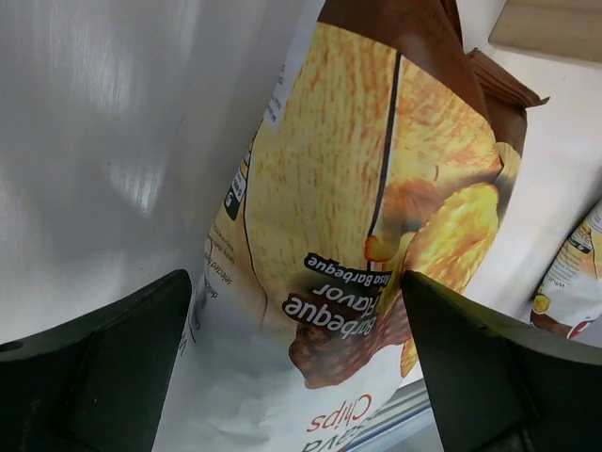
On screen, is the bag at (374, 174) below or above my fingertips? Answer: above
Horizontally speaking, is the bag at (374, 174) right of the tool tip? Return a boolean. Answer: true
